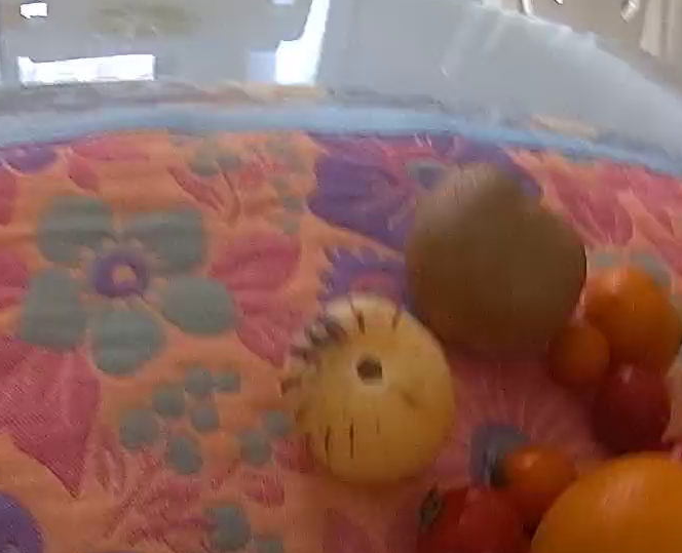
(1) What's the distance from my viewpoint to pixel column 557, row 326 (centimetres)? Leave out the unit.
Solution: 19.7
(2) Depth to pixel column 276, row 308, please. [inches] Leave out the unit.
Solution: 7.9
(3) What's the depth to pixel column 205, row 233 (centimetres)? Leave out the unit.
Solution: 21.7
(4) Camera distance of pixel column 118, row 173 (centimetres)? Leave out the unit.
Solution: 22.8
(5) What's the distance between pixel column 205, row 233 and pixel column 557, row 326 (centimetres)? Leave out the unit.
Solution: 12.1
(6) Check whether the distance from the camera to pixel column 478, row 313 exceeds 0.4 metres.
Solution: no
